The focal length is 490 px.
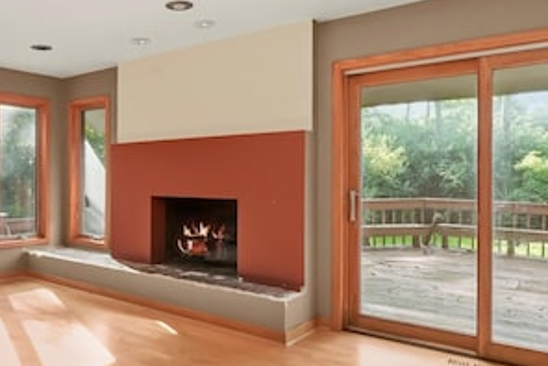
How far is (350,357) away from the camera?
3652 millimetres

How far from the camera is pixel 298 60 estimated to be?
4.30 meters

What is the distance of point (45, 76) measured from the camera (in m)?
5.73

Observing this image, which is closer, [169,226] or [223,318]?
[223,318]

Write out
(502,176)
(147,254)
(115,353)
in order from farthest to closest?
(147,254) → (502,176) → (115,353)

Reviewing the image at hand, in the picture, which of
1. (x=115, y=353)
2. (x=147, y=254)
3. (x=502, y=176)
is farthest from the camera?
(x=147, y=254)

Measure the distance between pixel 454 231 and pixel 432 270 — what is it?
0.35 meters

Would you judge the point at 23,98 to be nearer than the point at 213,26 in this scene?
No

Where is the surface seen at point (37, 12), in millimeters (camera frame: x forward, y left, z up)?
(3531, 1850, 1357)

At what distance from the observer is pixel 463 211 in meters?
4.02

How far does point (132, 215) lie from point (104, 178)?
37.0 inches

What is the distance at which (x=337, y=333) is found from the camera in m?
4.19

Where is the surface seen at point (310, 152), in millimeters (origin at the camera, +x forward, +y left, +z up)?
(4264, -244, 252)

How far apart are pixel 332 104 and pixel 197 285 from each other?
1.90 m

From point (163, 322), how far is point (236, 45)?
2.58 metres

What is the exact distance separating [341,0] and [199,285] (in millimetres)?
2523

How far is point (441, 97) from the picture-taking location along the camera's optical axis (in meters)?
4.09

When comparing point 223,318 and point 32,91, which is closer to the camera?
point 223,318

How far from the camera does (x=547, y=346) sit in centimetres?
375

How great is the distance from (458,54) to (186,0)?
6.47ft

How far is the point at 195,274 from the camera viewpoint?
4.56 meters

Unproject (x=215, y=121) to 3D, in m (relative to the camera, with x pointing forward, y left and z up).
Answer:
(4.67, 0.59, 0.59)

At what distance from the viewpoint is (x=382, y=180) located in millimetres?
4277
